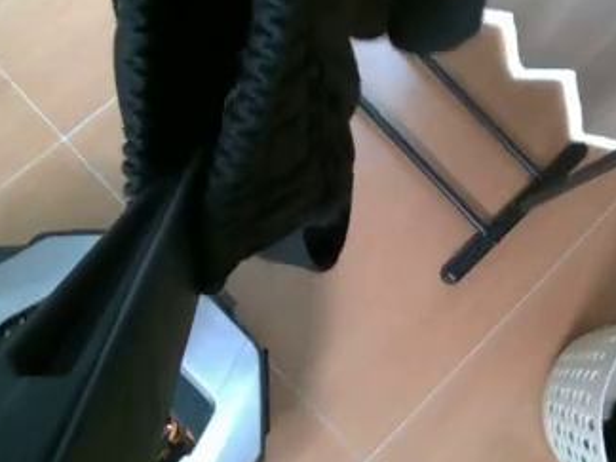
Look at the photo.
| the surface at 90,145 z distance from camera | 1.239 meters. |
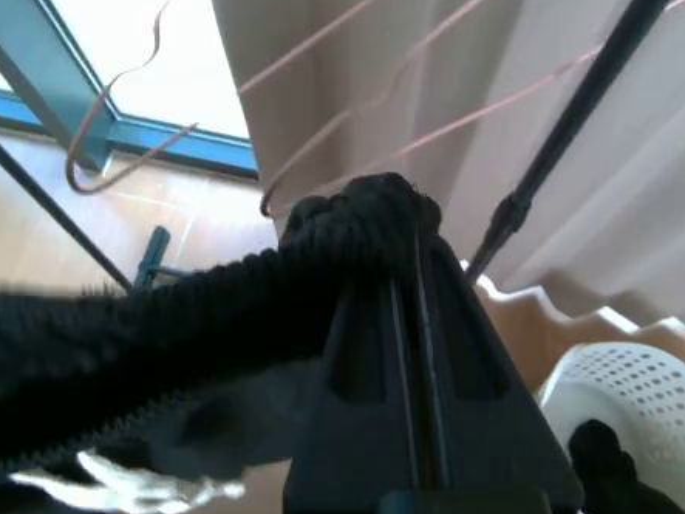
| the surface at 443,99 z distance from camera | 0.769 meters. |
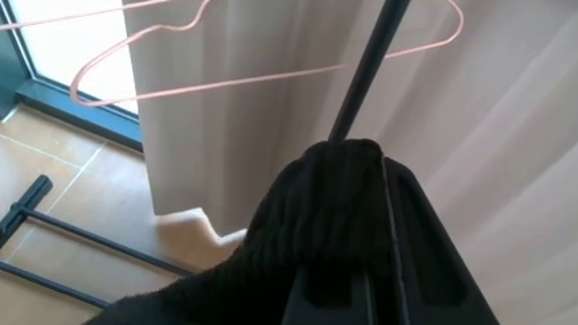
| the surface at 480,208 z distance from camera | 0.848 meters. |
